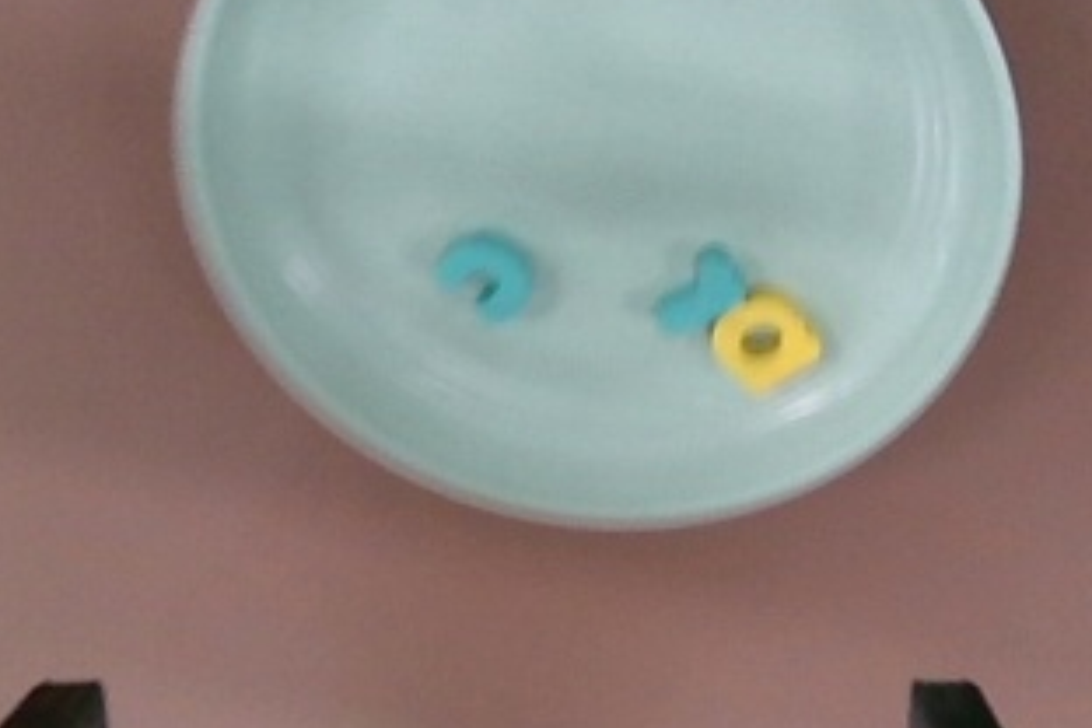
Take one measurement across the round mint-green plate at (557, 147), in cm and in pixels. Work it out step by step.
Real span ≈ 19.8 cm
Opposite edges: (176, 147), (1020, 147)
Apparent span = 1020 − 176 = 844 px
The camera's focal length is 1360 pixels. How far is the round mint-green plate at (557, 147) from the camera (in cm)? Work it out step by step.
Depth = focal length × real span / apparent span = 1360 × 19.8 / 844 = 31.9 cm
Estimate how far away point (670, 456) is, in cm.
36.9
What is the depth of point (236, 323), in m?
0.384
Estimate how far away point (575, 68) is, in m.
0.333
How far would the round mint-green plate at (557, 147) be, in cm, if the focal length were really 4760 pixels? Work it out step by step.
Depth = focal length × real span / apparent span = 4760 × 19.8 / 844 = 111.7 cm
